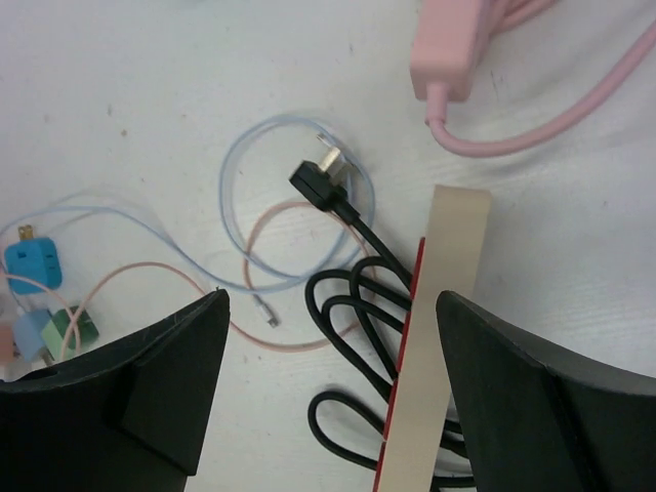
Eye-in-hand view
With the camera unmoved, the horizontal direction the beige power strip at <458, 212> must move in to be centred is left.
As viewed by the camera, the gripper fingers sit, relative to the plug at <31, 258>, on the right.
the depth move for the beige power strip at <458, 212> to reach the plug at <31, 258>, relative to the camera, is farther
